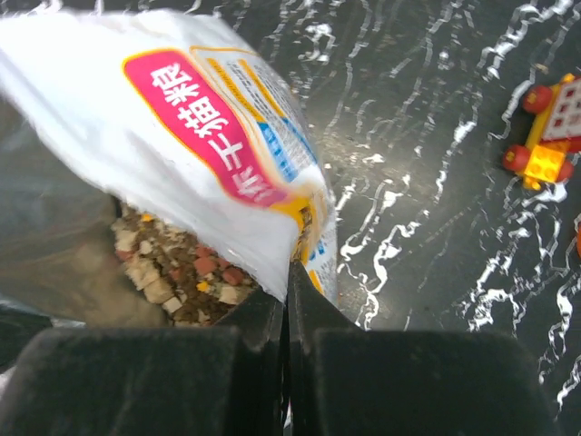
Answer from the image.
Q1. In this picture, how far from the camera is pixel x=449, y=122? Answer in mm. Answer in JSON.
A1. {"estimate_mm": 395}

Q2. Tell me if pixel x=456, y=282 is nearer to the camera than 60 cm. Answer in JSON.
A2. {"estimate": true}

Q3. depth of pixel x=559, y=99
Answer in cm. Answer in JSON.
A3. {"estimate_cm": 35.0}

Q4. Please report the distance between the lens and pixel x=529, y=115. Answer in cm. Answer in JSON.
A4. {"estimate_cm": 39.1}

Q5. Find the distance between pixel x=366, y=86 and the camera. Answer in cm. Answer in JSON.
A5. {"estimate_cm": 39.3}

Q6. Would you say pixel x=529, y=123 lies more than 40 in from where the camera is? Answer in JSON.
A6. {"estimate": false}

